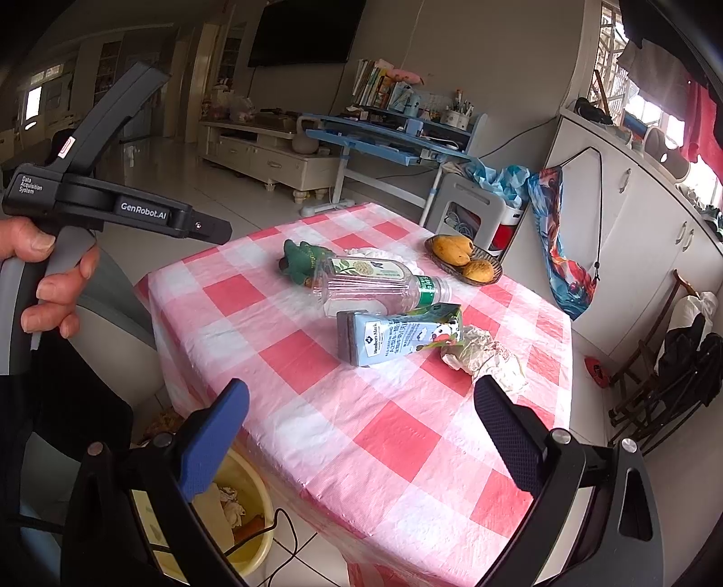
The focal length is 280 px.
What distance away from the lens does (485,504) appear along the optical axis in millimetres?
161

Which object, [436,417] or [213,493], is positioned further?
[213,493]

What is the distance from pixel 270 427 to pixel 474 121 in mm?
1539

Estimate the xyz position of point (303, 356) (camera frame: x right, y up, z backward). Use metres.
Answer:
(-0.053, -0.049, -0.247)

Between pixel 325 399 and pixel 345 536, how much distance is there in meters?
0.12

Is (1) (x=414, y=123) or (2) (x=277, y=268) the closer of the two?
(2) (x=277, y=268)

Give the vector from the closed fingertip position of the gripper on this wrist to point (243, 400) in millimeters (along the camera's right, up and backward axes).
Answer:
(-49, -3, 28)

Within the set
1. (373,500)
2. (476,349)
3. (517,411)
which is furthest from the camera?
(476,349)

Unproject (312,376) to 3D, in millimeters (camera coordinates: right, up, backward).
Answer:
(-43, -64, -232)

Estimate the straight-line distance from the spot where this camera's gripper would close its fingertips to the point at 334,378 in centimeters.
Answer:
11.5

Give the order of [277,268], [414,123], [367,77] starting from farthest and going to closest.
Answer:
[367,77] → [414,123] → [277,268]

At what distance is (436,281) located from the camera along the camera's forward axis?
32.2 cm

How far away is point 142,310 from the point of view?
527 mm

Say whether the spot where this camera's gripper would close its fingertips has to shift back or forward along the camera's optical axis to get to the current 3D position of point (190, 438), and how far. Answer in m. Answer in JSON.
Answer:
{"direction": "back", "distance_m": 0.064}

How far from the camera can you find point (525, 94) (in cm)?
91.2

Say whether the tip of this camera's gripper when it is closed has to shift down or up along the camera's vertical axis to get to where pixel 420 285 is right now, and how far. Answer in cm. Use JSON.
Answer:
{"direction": "up", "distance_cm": 5.6}

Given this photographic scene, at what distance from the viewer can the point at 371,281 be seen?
271 mm

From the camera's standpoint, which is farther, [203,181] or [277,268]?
[203,181]

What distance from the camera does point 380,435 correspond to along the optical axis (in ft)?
0.66

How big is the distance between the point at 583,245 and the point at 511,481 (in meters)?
1.17

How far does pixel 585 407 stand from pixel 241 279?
130.2 cm

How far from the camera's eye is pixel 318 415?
8.04 inches

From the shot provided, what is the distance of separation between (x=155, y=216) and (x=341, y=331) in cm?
17.8

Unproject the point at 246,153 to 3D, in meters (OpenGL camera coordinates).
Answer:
(-0.839, 1.088, -1.681)

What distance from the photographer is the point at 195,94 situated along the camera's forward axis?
232.8 cm

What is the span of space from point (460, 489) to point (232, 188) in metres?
2.01

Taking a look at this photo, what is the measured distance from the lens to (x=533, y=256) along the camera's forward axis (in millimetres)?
1085
